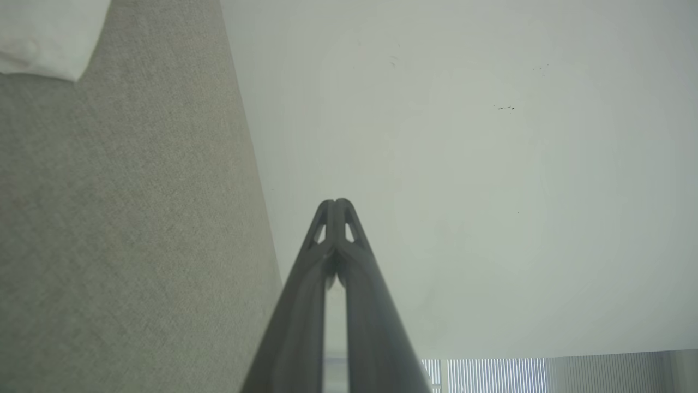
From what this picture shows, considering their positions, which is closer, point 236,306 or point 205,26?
point 205,26

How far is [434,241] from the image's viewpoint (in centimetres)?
74.5

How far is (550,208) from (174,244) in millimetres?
826

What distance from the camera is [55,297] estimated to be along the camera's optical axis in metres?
0.123

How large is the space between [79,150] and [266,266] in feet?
1.067

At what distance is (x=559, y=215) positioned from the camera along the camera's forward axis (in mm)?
699

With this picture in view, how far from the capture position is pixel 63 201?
12.7 cm

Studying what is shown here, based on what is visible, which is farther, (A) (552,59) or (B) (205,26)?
(A) (552,59)

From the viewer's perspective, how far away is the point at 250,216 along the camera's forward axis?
0.362 m

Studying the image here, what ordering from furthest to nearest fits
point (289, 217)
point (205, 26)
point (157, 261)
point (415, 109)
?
point (289, 217), point (415, 109), point (205, 26), point (157, 261)

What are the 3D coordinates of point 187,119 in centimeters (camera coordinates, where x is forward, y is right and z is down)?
(22.6, -13.7, -5.9)

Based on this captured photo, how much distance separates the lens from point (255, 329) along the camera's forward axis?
37.4 centimetres

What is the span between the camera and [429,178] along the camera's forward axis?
26.15 inches

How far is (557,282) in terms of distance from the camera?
81.0cm

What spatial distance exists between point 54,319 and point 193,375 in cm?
14.9

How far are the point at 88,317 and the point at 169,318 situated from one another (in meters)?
0.069

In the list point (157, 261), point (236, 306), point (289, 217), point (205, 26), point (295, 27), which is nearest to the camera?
point (157, 261)

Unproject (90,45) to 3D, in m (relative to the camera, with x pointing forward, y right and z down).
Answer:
(0.139, -0.141, -0.079)

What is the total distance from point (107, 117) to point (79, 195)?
1.88 inches

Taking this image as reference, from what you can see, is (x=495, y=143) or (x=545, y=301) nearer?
(x=495, y=143)

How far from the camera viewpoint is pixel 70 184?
130 mm

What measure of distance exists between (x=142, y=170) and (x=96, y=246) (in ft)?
0.182

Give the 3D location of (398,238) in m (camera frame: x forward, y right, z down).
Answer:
(0.768, 0.149, 0.146)
